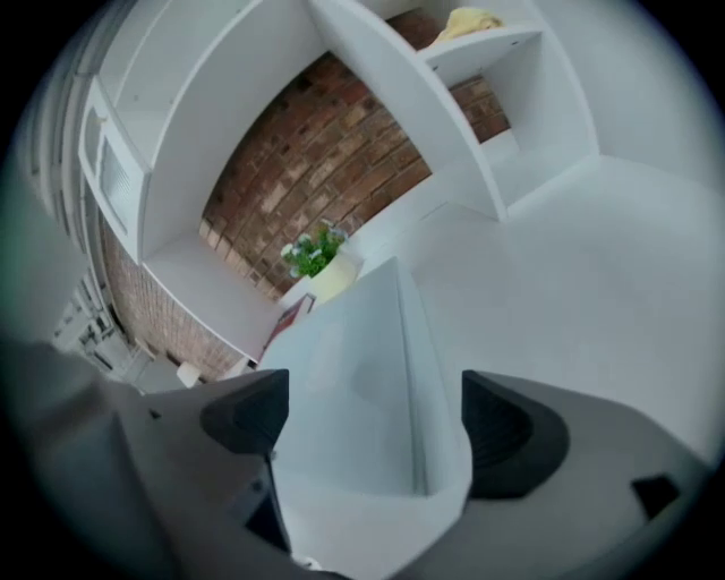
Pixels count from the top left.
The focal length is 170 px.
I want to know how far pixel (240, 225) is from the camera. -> 0.523 meters from the camera.
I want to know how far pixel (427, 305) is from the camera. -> 0.224 meters from the camera.
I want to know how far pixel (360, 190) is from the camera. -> 0.467 meters from the camera.
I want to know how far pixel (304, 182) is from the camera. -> 0.452 meters from the camera.
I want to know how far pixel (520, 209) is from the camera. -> 0.202 meters from the camera.
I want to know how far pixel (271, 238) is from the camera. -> 0.554 meters from the camera.
